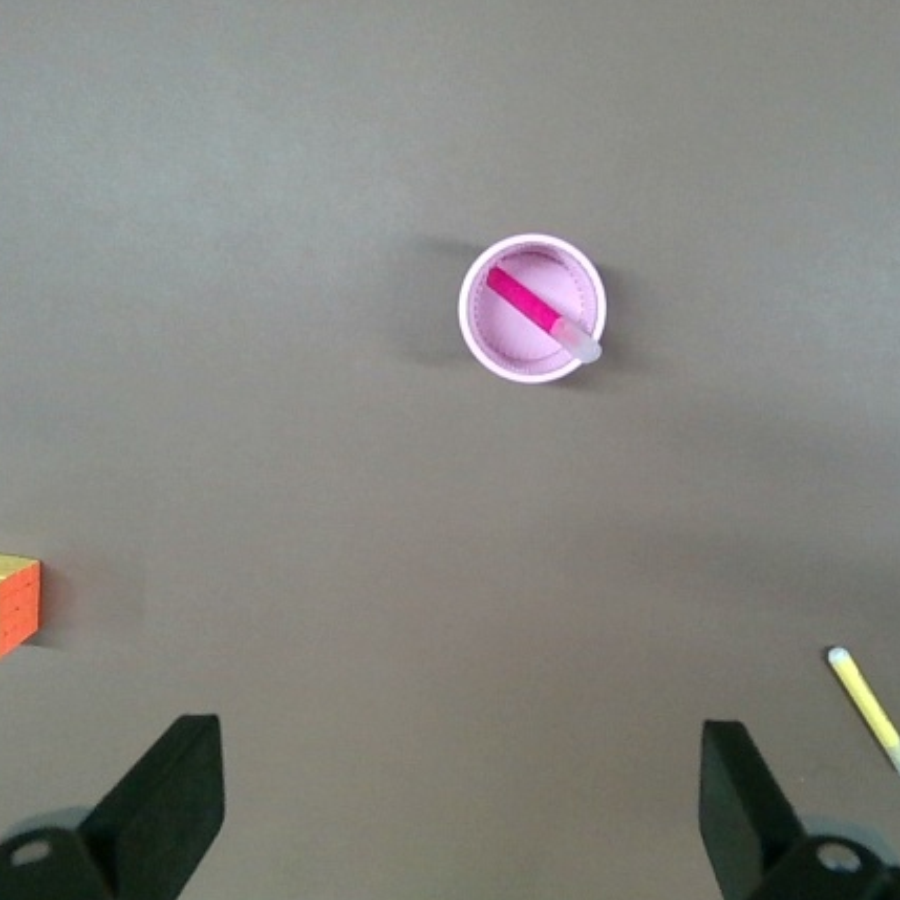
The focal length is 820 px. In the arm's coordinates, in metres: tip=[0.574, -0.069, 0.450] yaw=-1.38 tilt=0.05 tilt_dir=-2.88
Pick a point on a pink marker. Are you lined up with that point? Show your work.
Pink marker: pixel (508, 286)
Going straight down, the gripper lands at: (496, 461)
Error right in the image: about 0.012 m
Error up in the image: about 0.126 m
Image right, in the arm's axes = (cos(yaw), sin(yaw)) = (cos(-1.38), sin(-1.38)) = (0.190, -0.982)
Image up, in the arm's axes = (-sin(yaw), cos(yaw)) = (0.982, 0.190)
Move = error right * image right + error up * image up = 0.012 * (0.190, -0.982) + 0.126 * (0.982, 0.190) = (0.126, 0.012) m
Target = tip + move = (0.574, -0.069) + (0.126, 0.012) = (0.700, -0.057) m
Length of the move = sqrt(0.126^2 + 0.012^2) = 0.127 m
Lined up (within 0.02 m)? 0.127 >= 0.02, so no
